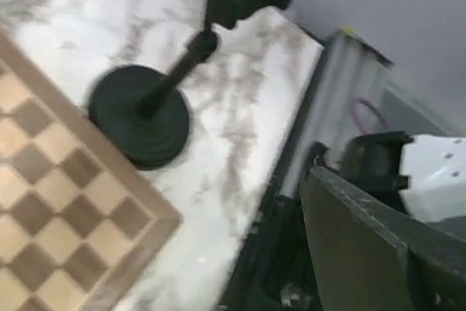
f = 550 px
[request] Where does the empty black phone stand seen at (x=146, y=113) sit laterally compared with the fingertips? Give it in centimetres.
[reply] 1.7 cm left
[request] From the fingertips, how far forward (along the gripper axis) is the empty black phone stand seen at (x=146, y=113)?
Options: 121.8 cm | 25.9 cm | 56.1 cm
[reply] 25.9 cm
